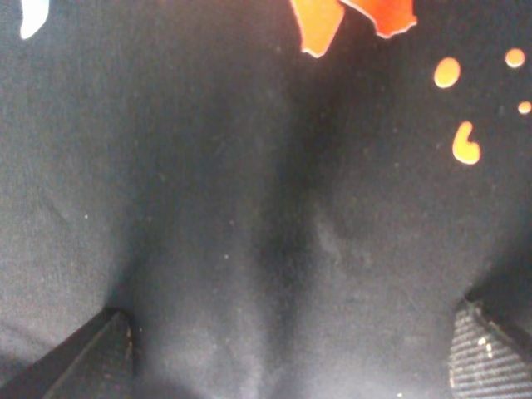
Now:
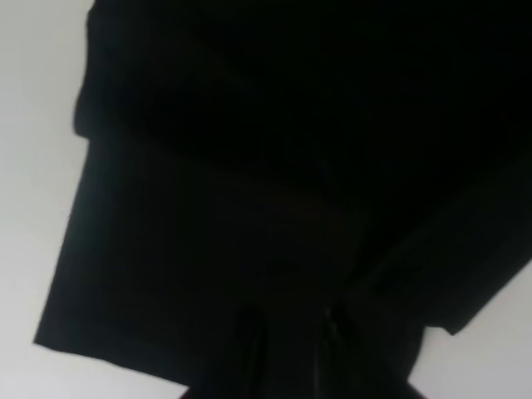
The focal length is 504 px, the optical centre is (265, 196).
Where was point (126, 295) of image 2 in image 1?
out of view
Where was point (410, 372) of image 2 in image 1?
out of view
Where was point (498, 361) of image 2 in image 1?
out of view
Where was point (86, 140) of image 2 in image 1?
out of view
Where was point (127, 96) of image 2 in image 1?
out of view
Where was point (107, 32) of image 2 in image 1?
out of view
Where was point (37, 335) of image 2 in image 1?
out of view
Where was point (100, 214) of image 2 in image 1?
out of view
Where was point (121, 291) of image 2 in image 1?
out of view
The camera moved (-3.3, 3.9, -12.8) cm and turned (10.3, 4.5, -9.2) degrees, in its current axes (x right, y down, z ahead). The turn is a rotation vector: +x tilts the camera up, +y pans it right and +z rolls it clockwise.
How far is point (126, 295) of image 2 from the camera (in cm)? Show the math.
Match in image 1: out of view, so can't triangulate
Estimated depth: about 23.7 cm
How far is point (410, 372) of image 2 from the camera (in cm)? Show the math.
Match in image 1: out of view, so can't triangulate
Estimated depth: about 25.3 cm
